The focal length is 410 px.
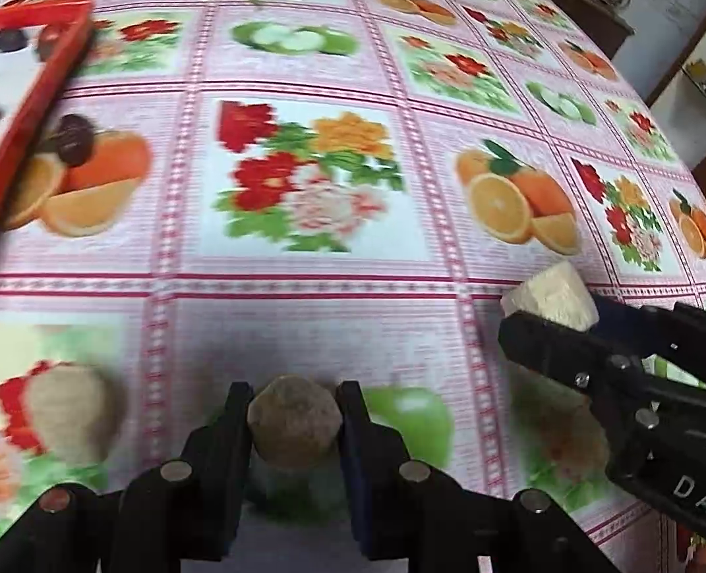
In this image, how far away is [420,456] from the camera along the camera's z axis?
5.26 inches

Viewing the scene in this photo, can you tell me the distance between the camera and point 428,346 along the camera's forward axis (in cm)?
15.5

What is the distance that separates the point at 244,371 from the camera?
0.13 metres

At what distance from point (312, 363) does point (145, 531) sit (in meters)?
0.09

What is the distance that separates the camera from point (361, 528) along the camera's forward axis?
0.237ft

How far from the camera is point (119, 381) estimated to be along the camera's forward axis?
116 millimetres

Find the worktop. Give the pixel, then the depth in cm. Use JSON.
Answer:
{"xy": [298, 284], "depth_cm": 15.1}

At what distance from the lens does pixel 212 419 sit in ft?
0.39

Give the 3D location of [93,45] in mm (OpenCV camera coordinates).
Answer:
(-164, -162, 190)

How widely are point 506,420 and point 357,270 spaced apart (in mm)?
86

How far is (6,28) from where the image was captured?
15.8cm

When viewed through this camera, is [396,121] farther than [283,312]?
Yes

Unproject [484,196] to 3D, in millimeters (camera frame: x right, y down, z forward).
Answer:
(71, -47, 206)

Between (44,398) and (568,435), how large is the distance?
0.20m

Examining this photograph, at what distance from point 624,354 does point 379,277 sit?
0.320 feet

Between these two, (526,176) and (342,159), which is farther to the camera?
(526,176)

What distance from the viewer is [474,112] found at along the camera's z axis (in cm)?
24.4

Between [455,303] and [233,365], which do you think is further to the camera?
[455,303]
